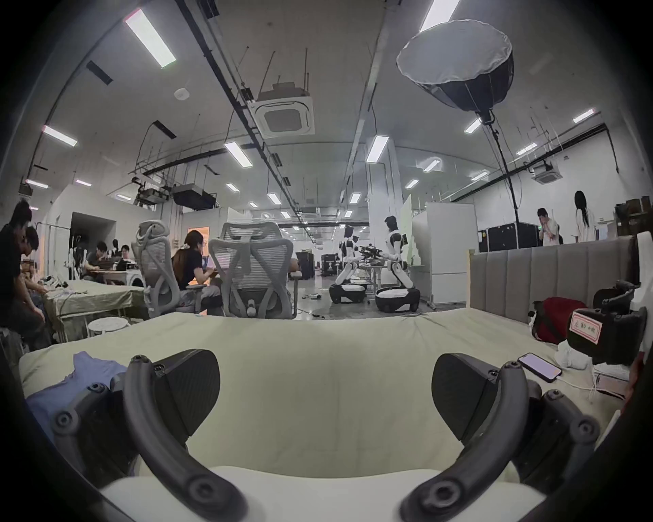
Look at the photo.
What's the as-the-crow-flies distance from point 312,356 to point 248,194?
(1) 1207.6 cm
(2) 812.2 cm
(2)
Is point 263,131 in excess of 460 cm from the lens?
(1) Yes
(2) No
(2)
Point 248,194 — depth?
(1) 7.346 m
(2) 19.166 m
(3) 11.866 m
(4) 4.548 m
(1)
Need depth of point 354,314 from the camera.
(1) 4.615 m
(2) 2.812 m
(2)
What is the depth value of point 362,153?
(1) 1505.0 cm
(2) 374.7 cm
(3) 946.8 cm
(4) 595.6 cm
(4)
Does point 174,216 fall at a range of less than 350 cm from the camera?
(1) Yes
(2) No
(2)
